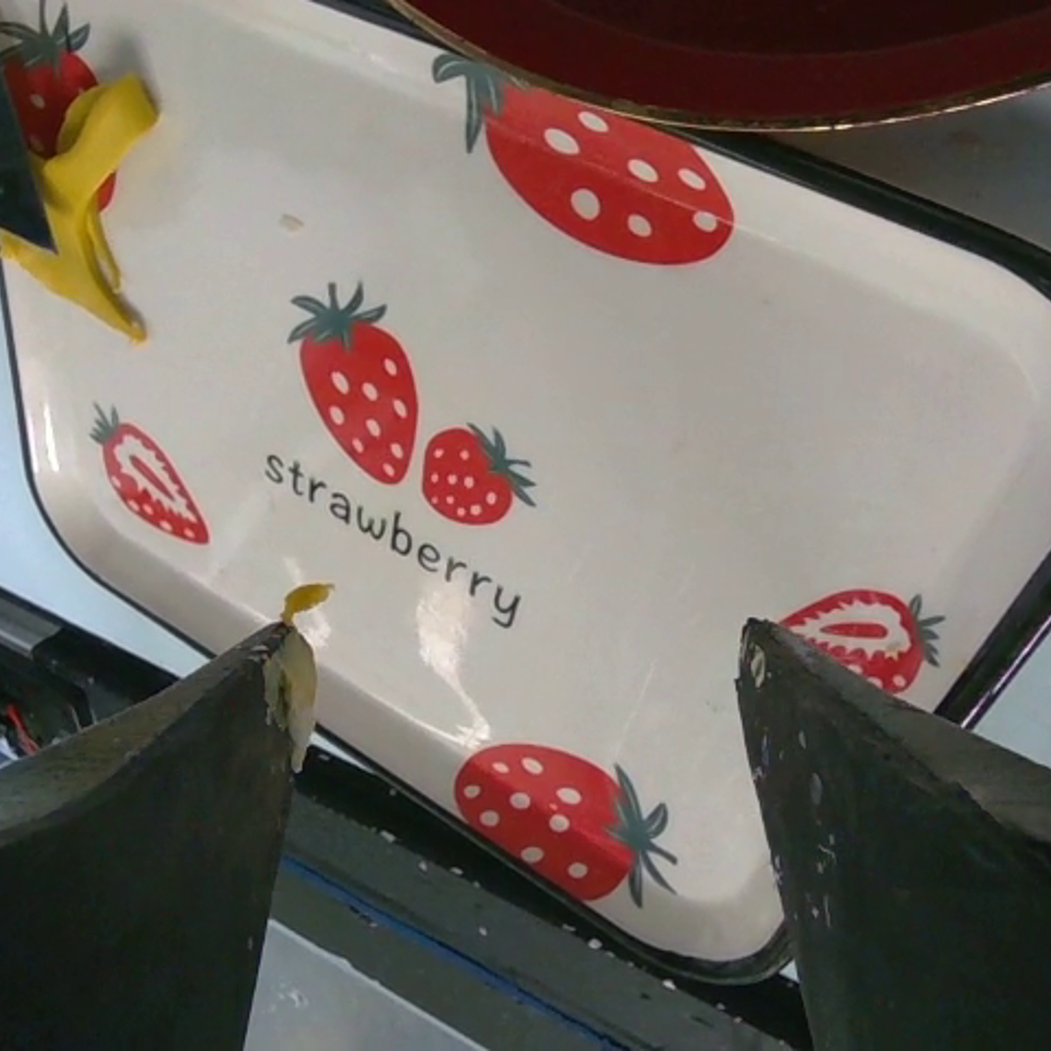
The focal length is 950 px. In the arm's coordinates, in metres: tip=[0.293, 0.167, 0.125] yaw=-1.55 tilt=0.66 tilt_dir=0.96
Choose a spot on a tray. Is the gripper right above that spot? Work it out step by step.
Tray: at (817, 439)
Spot straight below the gripper: (761, 414)
Offset right in the image ≈ 0.015 m
Offset up in the image ≈ -0.004 m
Image right, in the arm's axes = (cos(yaw), sin(yaw)) = (cos(-1.55), sin(-1.55)) = (0.021, -1.000)
Image up, in the arm's axes = (-sin(yaw), cos(yaw)) = (1.000, 0.021)
Move = offset right × image right + offset up × image up = 0.015 × (0.021, -1.000) + (-0.004) × (1.000, 0.021) = (-0.004, -0.015) m
Target = tip + move = (0.293, 0.167) + (-0.004, -0.015) = (0.289, 0.152) m
Length of the move = √((-0.004)² + (-0.015)²) = 0.016 m
Lined up (within 0.02 m)? 0.016 < 0.02, so yes
